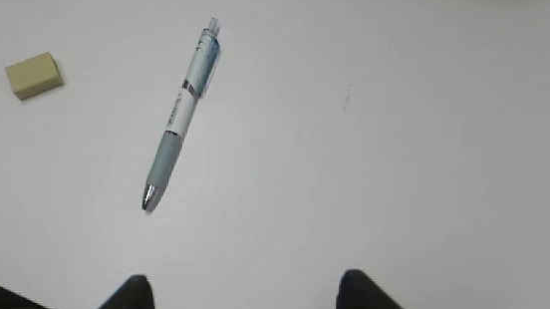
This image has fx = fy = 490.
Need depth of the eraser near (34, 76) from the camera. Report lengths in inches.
13.0 in.
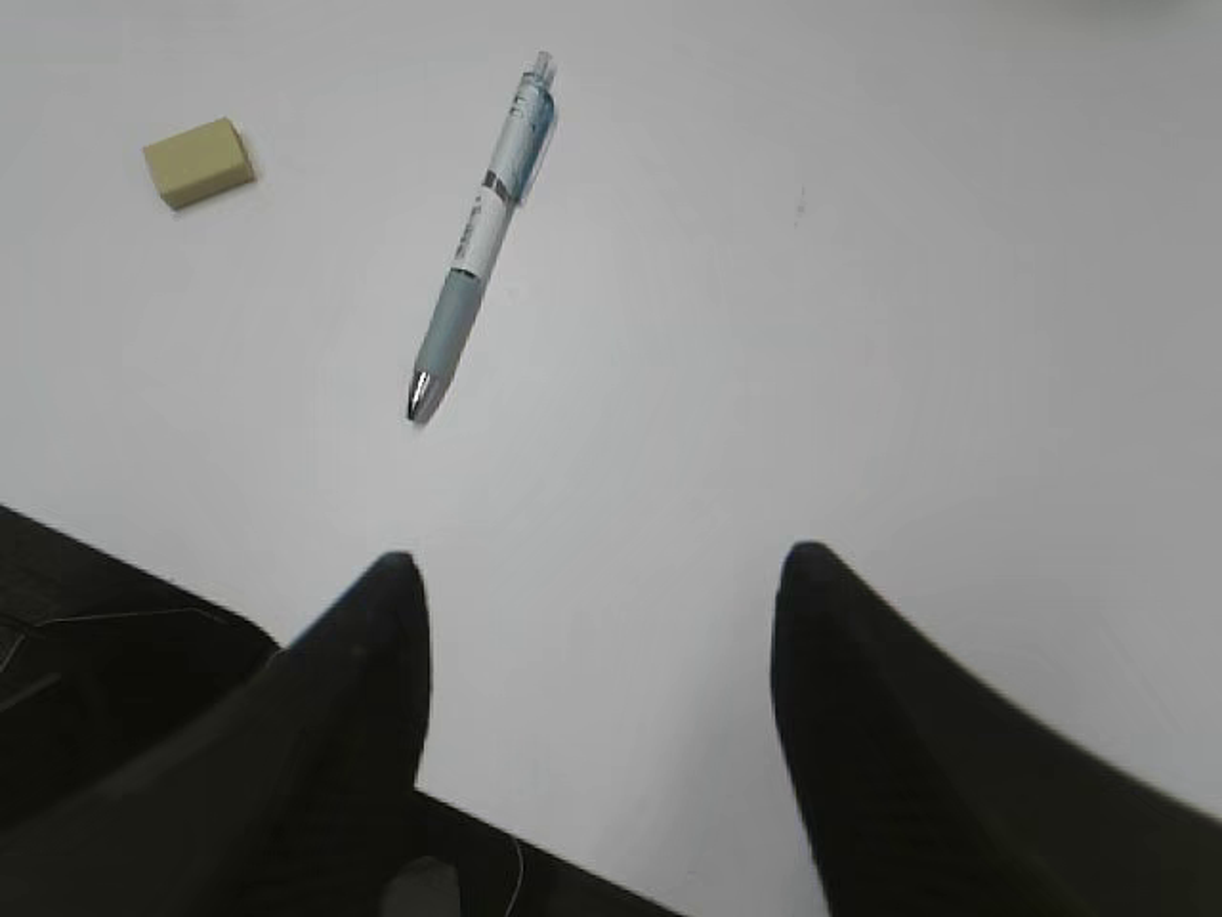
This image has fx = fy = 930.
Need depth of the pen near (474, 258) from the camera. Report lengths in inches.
12.7 in.
